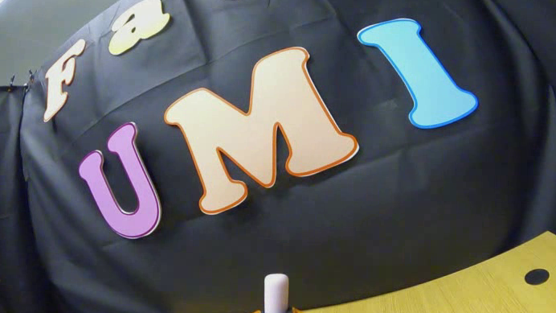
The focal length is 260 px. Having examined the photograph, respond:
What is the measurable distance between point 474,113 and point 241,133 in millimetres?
508

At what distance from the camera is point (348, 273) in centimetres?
48.1

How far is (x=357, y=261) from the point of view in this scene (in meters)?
0.477

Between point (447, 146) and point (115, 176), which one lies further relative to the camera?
point (115, 176)

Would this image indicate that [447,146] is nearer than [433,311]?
No

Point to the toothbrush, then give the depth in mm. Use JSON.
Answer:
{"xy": [276, 295], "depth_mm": 118}

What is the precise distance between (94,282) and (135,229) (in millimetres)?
336

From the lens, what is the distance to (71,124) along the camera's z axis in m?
0.685

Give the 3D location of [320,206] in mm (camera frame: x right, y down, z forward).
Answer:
(87, 113, 510)

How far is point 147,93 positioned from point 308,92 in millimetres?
418

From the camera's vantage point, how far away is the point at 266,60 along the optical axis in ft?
1.842

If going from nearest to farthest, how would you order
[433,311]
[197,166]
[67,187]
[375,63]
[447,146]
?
[433,311]
[447,146]
[375,63]
[197,166]
[67,187]

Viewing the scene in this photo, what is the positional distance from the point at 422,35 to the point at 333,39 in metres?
0.209

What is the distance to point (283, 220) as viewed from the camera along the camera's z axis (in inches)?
20.88

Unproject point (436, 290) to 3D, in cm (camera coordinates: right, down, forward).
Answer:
(31.0, 27.3, 36.3)

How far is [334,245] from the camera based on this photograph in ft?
1.622

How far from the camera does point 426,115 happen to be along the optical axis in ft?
1.505

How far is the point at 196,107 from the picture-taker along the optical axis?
1.927ft
